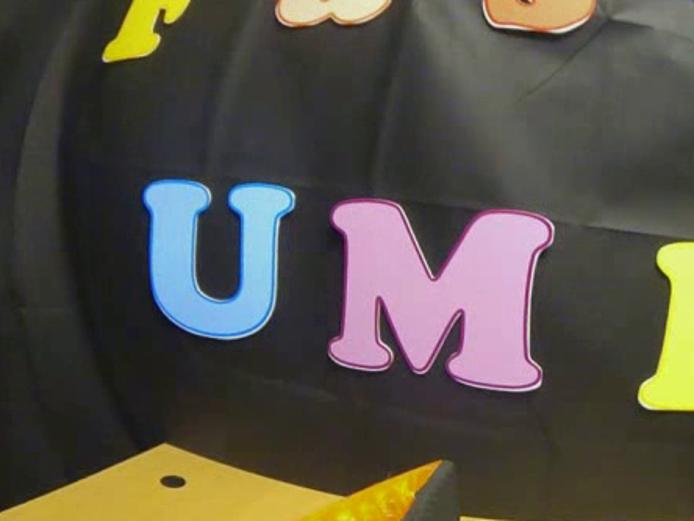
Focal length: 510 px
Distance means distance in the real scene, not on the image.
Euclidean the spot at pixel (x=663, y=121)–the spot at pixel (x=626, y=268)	27.5cm
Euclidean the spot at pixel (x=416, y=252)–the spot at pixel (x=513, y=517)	56.1cm
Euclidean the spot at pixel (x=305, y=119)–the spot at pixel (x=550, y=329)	56.9cm
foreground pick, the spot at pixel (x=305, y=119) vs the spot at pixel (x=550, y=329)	the spot at pixel (x=550, y=329)
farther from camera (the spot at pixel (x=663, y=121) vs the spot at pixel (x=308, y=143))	the spot at pixel (x=308, y=143)
